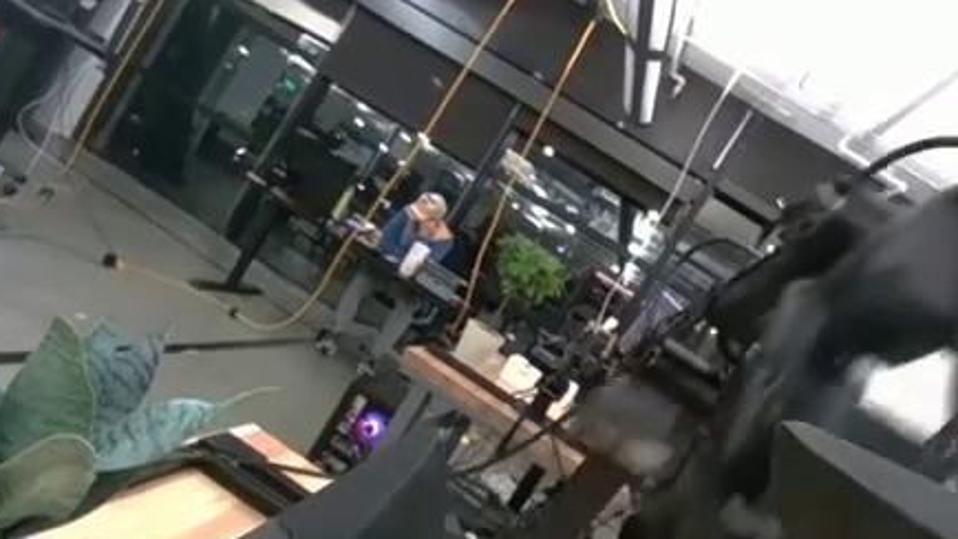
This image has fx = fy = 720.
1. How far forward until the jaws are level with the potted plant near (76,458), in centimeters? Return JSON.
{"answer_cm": 20.2}
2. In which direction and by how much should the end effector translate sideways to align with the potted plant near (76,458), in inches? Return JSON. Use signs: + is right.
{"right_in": -9.3}
